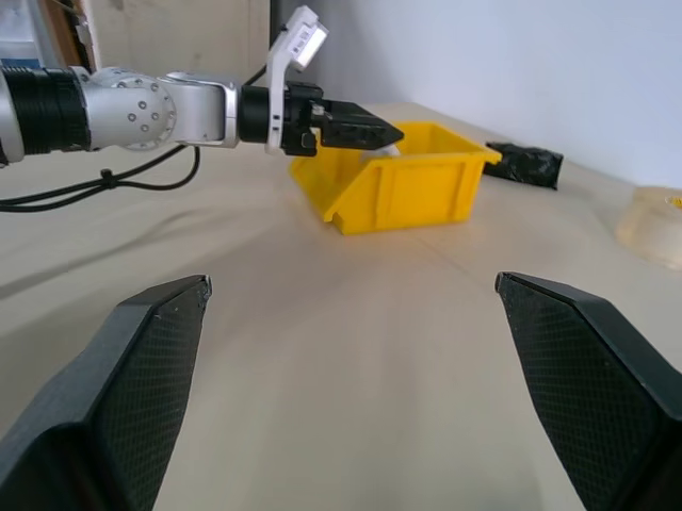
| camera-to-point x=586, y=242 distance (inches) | 17.0 |
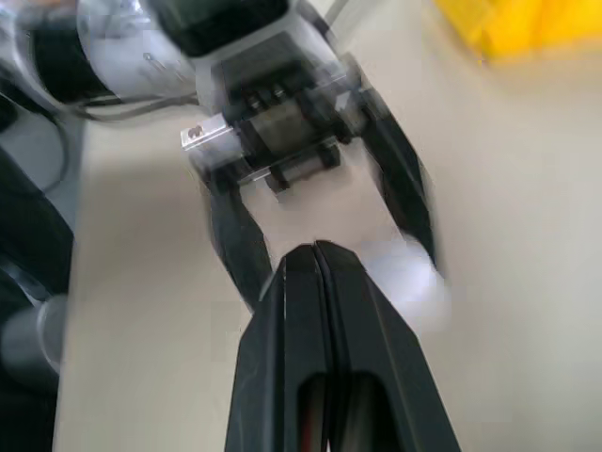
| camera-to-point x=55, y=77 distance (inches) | 9.1 |
